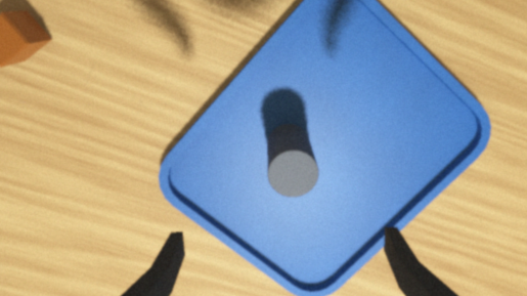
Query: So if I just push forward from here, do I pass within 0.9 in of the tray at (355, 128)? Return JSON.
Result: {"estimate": false}
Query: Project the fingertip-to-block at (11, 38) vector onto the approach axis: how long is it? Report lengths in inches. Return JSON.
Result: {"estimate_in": 4.0}
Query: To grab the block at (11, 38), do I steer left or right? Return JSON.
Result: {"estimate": "left"}
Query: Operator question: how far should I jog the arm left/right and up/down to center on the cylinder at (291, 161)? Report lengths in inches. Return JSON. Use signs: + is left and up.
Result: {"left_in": -0.2, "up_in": 0.1}
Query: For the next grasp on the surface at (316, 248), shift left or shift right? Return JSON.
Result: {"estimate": "right"}
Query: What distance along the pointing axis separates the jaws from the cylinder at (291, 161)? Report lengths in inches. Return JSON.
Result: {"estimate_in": 3.1}
